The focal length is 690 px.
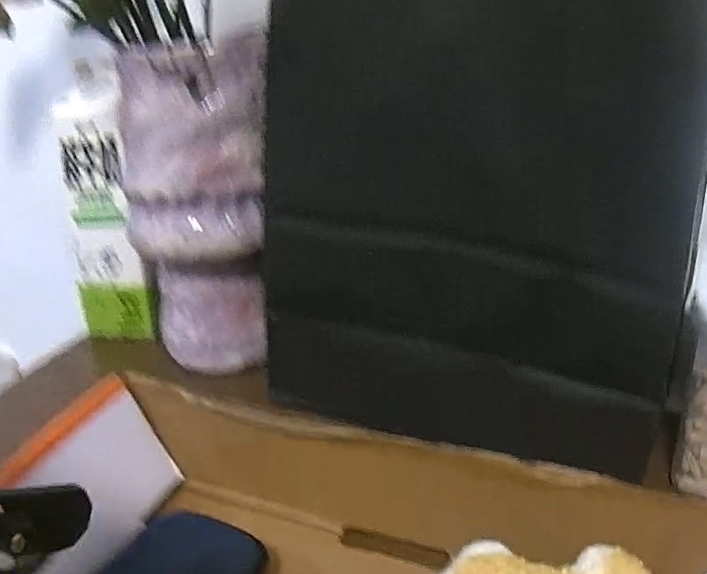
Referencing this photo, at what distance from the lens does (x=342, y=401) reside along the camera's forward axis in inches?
17.80

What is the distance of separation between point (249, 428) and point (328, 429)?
0.049 meters

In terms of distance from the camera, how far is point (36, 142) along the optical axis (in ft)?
2.377

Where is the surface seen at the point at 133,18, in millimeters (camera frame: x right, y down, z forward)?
(-151, -183, 422)

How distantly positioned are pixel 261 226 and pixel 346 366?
4.48 inches

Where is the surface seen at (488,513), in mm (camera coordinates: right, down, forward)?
(62, 105, 306)

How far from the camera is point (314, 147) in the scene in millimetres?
406

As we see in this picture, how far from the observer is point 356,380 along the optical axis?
0.441 m

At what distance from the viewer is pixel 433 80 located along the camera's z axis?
35.7 centimetres

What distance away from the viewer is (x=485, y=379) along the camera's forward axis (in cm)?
39.3

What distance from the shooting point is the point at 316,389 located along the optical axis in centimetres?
46.0

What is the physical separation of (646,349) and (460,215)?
0.122 meters

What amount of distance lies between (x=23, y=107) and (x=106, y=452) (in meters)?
0.537

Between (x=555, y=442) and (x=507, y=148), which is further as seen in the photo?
(x=555, y=442)

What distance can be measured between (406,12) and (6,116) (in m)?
0.592

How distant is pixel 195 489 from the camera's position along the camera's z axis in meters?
0.383

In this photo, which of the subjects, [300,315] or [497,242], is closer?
[497,242]

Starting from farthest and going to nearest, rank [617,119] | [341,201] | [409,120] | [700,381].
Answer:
[341,201]
[409,120]
[700,381]
[617,119]

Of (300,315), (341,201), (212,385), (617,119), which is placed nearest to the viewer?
(617,119)

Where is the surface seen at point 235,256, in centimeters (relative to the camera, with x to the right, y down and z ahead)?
(-8.4, -2.3, 48.8)

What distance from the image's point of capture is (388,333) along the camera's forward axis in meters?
0.420

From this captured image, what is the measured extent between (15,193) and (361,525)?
2.156ft

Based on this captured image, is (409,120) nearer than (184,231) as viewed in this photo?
Yes
